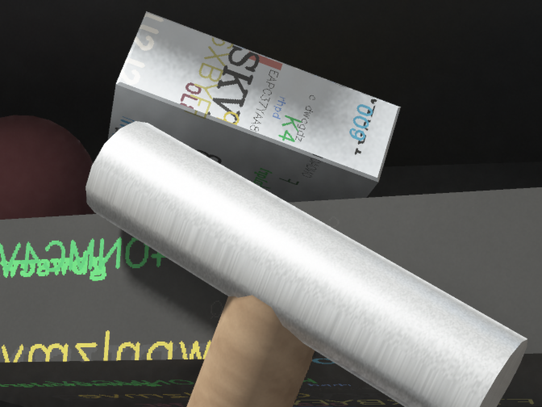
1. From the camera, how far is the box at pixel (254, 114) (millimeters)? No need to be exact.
306 mm, roughly.
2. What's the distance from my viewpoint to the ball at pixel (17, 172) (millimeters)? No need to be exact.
Around 378 mm.
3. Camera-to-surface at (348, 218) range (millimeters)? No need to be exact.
Roughly 272 mm.
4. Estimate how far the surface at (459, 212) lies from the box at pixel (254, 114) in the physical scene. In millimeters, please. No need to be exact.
Roughly 71 mm in a straight line.
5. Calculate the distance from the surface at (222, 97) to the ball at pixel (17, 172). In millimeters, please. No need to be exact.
Roughly 106 mm in a straight line.
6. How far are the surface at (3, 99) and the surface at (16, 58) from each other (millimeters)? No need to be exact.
Best guess: 47 mm.
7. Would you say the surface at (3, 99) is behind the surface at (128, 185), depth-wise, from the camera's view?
yes
